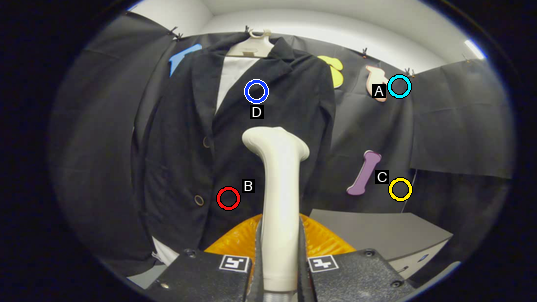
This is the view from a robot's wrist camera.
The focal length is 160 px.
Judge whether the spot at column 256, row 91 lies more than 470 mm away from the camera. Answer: No
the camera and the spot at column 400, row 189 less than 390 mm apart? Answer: No
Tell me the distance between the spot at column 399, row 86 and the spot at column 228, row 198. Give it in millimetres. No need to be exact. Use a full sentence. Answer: The Euclidean distance from the spot at column 399, row 86 to the spot at column 228, row 198 measures 1200 mm.
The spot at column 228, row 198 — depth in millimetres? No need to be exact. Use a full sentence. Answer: The camera sees the spot at column 228, row 198 at a depth of 256 mm.
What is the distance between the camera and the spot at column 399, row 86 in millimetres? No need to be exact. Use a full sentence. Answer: From where the picture was taken, the spot at column 399, row 86 is about 697 mm away.
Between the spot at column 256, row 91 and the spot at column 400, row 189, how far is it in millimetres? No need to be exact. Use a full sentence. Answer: The vector from the spot at column 400, row 189 to the spot at column 256, row 91 has a length of 1065 mm.
